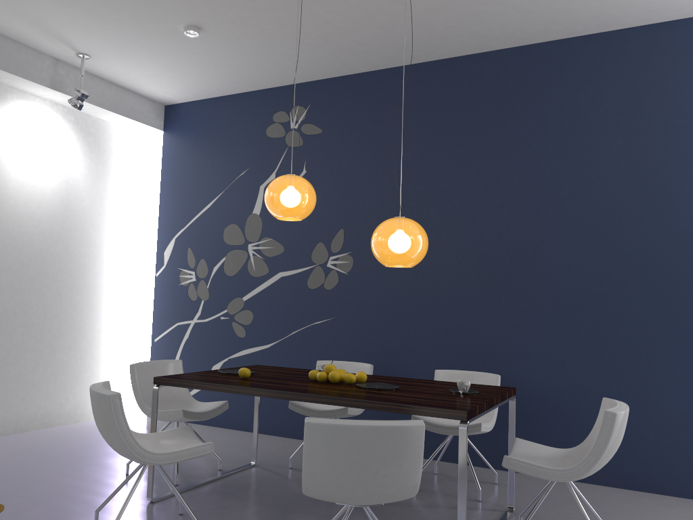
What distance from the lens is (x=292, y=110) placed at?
605 cm

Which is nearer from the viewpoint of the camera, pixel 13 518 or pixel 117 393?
pixel 117 393

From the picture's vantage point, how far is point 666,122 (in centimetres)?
449

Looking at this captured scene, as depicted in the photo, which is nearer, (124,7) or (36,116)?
(124,7)

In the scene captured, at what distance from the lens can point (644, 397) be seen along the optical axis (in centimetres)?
440

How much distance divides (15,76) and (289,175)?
9.85 feet

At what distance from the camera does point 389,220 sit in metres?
3.68

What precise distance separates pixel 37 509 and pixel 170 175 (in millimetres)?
3987

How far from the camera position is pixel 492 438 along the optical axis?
4872mm

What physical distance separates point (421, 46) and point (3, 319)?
4461 millimetres

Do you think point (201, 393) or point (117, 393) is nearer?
point (117, 393)

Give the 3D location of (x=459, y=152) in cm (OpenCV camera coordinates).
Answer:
(98, -93, 521)

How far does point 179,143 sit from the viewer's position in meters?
6.72

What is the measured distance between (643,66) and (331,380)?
11.0 ft

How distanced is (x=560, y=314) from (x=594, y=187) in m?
1.03

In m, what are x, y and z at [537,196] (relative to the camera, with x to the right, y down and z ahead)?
(1.55, -0.51, 4.88)

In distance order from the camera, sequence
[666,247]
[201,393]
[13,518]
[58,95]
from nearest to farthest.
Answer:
[13,518]
[666,247]
[58,95]
[201,393]

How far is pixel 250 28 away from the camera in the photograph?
16.0ft

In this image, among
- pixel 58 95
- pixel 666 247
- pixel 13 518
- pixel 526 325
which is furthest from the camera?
pixel 58 95

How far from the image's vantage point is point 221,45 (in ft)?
17.2

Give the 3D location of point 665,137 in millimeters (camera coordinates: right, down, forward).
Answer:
(2382, -912, 4481)

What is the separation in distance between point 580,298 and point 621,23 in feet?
6.99

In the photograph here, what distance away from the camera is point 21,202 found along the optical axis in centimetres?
564
